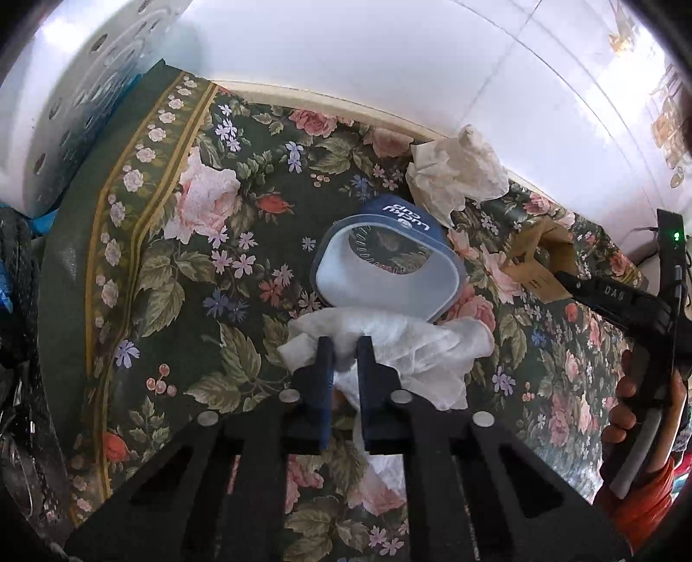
(1) How far away does point (435, 336) sit from the point where this was shot?
Solution: 131 millimetres
(2) Pick the nearer of point (533, 317) and point (132, 298).
Solution: Point (132, 298)
(3) Depth reading at point (487, 264)?
Solution: 211 millimetres
(4) How do point (559, 205) and point (178, 337) compare, which is closer to the camera?
Solution: Point (178, 337)
(5) distance from camera to point (427, 175)?
Solution: 187 millimetres
(6) Measure point (487, 264) to point (178, 337), straight line.
Solution: 236 millimetres
